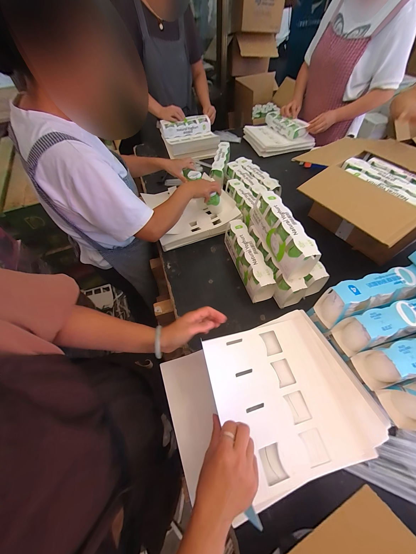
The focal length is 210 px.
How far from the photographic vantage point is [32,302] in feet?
0.926

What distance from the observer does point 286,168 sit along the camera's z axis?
3.400 feet

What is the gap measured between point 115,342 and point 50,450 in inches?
8.01

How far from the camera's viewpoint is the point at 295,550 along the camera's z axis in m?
0.296

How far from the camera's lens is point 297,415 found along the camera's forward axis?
40.5cm

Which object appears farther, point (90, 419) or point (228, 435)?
point (228, 435)

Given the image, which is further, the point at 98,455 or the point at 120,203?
the point at 120,203

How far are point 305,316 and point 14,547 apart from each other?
0.542 m

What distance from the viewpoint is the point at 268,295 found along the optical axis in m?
0.639

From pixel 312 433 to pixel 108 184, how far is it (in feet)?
2.229

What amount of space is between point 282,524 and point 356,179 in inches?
33.87

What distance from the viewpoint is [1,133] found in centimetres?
143.2

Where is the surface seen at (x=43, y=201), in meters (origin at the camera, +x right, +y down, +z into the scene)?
(-0.424, -0.193, 0.530)

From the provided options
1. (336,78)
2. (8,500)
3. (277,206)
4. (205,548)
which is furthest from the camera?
(336,78)

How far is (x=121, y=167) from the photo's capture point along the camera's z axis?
60.8cm

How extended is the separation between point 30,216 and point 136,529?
4.179ft

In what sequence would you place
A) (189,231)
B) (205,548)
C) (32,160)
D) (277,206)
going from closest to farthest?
(205,548)
(32,160)
(277,206)
(189,231)

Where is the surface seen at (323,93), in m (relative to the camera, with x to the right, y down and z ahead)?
(0.597, -0.954, 1.065)

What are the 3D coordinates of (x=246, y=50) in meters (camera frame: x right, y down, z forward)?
(0.253, -1.478, 1.338)

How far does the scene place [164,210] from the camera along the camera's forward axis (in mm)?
592

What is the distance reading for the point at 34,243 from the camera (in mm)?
1109

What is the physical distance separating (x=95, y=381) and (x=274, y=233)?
55.2 centimetres

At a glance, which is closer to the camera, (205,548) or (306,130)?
(205,548)
